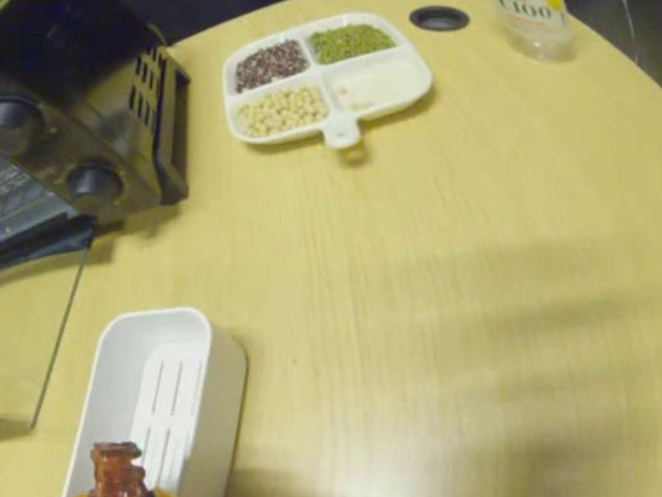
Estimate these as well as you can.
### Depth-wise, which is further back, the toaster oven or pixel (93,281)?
pixel (93,281)

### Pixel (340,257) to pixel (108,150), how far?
0.155 meters

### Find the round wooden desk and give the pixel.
(481,366)

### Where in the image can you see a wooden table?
(481,295)

